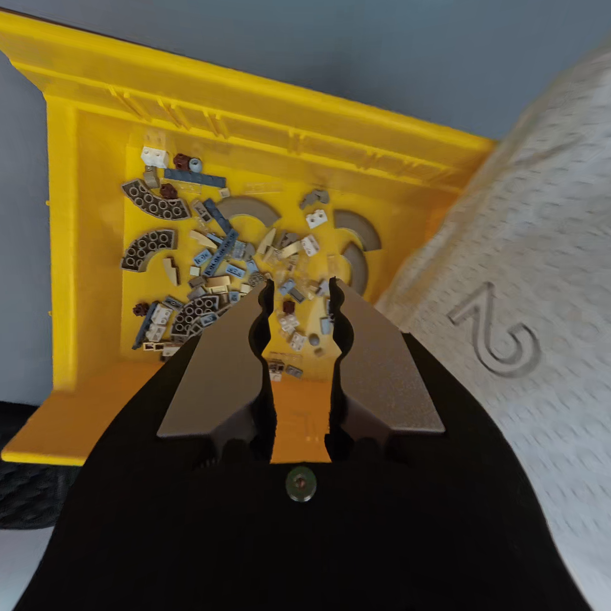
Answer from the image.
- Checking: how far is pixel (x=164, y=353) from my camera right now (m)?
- 0.227 m.
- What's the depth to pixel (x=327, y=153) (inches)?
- 6.4 in.
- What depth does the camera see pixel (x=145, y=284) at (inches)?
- 8.8 in.
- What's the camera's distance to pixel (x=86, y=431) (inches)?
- 6.5 in.
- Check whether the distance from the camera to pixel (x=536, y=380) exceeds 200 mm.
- No.
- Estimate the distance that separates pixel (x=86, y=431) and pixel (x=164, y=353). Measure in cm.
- 7.5 cm.
